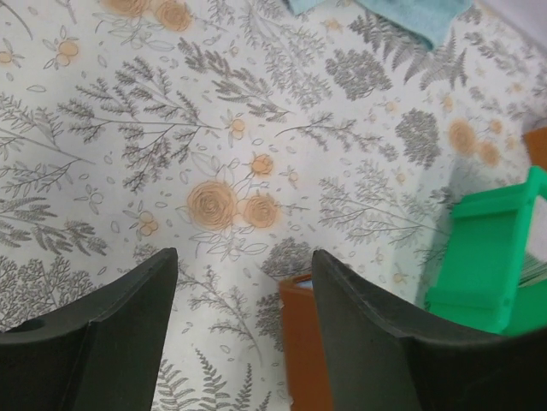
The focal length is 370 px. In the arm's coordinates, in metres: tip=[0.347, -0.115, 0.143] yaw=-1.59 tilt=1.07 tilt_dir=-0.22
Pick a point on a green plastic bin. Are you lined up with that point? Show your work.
Green plastic bin: at (476, 297)
Spot straight below the gripper: (184, 261)
Offset right in the picture ≈ 0.228 m
Offset up in the picture ≈ -0.029 m
Picture right, in the arm's axes = (cos(yaw), sin(yaw)) = (cos(-1.59), sin(-1.59)) = (-0.019, -1.000)
Picture up, in the arm's axes = (-sin(yaw), cos(yaw)) = (1.000, -0.019)
Move = offset right × picture right + offset up × picture up = 0.228 × (-0.019, -1.000) + (-0.029) × (1.000, -0.019) = (-0.033, -0.227) m
New position = tip + move = (0.347, -0.115) + (-0.033, -0.227) = (0.314, -0.342) m
Length of the move = √((-0.033)² + (-0.227)²) = 0.229 m
Lined up (within 0.02 m)? 0.229 ≥ 0.02, so no
